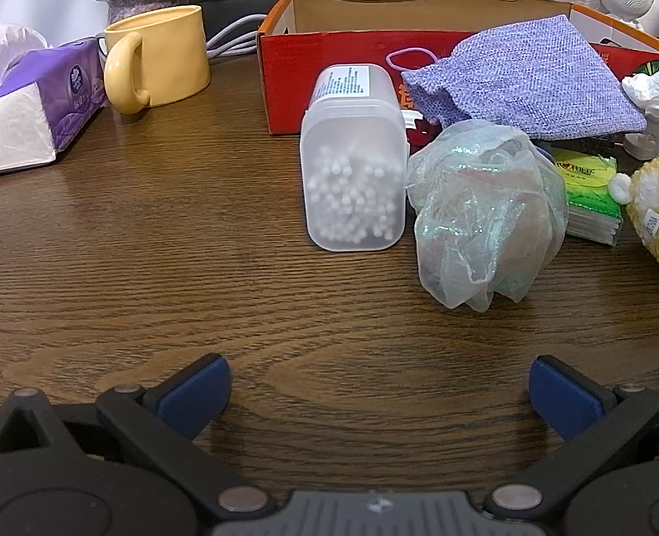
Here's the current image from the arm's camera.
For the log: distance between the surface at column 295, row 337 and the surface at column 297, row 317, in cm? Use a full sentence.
Measured in 3D, the distance from the surface at column 295, row 337 to the surface at column 297, row 317 is 1.1 centimeters.

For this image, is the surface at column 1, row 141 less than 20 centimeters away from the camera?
no

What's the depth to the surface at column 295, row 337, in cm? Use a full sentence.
The surface at column 295, row 337 lies at roughly 17.7 centimeters from the camera.

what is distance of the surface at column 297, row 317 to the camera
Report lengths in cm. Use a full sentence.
Looking through the camera, the surface at column 297, row 317 is about 18.5 centimeters away.

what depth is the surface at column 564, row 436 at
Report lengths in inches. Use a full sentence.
Looking through the camera, the surface at column 564, row 436 is about 4.3 inches away.

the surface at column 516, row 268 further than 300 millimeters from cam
no

